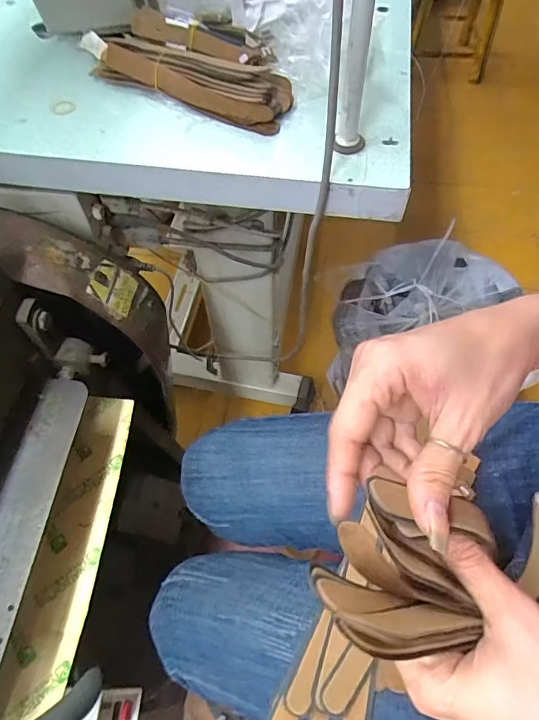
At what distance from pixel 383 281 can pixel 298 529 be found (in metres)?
0.709

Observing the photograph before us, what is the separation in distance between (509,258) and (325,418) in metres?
1.171

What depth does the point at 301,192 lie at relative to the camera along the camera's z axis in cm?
40.4

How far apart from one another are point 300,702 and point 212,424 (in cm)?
78.4

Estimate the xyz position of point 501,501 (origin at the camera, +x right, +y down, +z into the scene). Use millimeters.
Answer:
(192, 116, 400)

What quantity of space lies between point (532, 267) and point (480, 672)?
1.381 metres

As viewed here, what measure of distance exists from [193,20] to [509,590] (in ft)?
1.734

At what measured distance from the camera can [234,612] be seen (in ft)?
1.319

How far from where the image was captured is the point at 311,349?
1.111 meters

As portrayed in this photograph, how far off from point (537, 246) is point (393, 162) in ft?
3.857

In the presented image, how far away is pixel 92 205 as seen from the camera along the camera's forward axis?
1.641 feet

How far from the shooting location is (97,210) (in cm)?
50.4

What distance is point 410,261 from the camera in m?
1.070

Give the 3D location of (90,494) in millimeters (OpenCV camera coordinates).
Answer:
(-194, 145, 516)

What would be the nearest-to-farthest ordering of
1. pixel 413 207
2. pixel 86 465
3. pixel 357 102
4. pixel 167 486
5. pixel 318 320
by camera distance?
pixel 357 102, pixel 86 465, pixel 167 486, pixel 318 320, pixel 413 207

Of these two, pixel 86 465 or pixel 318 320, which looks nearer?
pixel 86 465

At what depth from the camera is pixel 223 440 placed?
0.482 metres

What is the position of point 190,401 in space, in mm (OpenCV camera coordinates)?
(-179, 92, 1072)

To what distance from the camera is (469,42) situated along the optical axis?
6.358 feet

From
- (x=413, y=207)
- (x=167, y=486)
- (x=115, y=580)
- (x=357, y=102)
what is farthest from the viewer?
(x=413, y=207)

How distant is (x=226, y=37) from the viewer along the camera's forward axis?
1.463 feet

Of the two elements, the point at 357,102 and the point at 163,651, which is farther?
the point at 163,651

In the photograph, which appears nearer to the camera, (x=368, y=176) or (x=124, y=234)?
(x=368, y=176)
